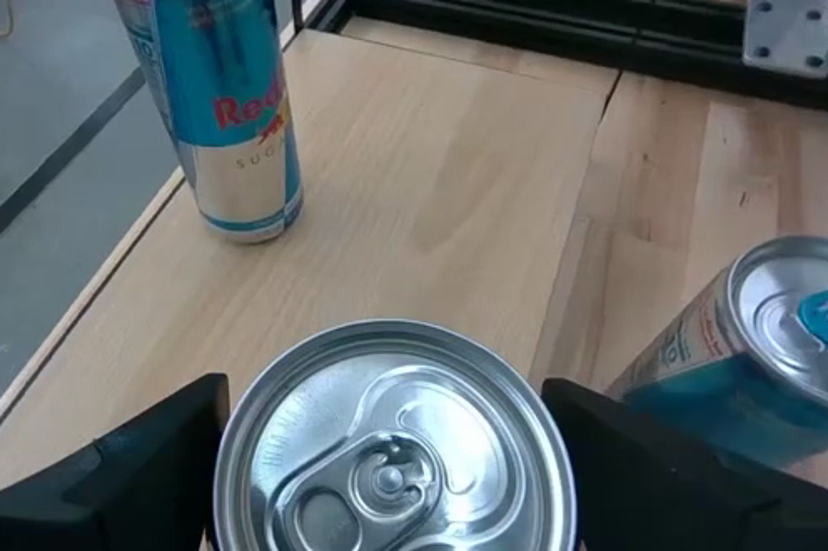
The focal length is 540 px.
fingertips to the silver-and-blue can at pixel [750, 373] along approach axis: 2.6 cm.
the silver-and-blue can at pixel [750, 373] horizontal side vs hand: Right.
